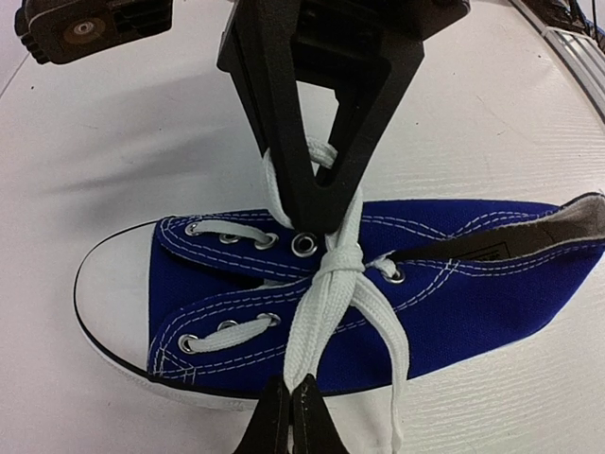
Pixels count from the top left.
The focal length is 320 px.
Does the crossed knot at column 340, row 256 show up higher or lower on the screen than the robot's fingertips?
higher
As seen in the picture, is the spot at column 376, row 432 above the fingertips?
no
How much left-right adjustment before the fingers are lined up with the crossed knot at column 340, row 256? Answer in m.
0.015 m to the right
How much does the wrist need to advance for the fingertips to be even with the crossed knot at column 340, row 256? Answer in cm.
approximately 2.5 cm
